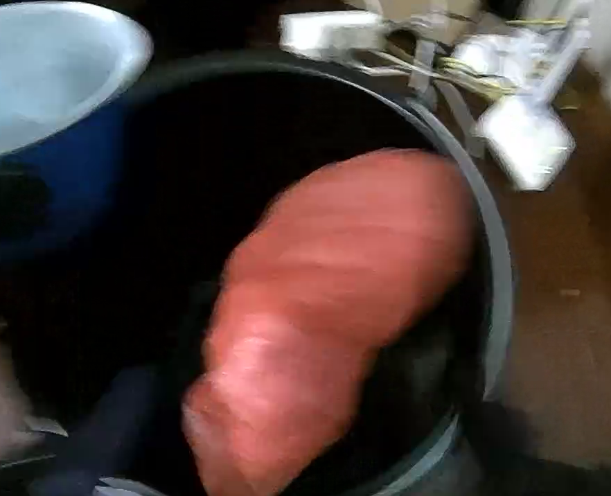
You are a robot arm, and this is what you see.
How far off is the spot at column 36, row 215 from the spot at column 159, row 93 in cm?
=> 16.0 cm
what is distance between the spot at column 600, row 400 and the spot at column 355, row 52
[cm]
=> 57.4 cm
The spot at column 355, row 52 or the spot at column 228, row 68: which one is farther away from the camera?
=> the spot at column 355, row 52
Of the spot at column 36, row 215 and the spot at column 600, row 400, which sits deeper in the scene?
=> the spot at column 600, row 400
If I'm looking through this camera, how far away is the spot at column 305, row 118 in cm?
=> 25.5 cm
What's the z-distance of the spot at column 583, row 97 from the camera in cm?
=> 58.4 cm
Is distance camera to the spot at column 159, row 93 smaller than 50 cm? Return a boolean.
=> true
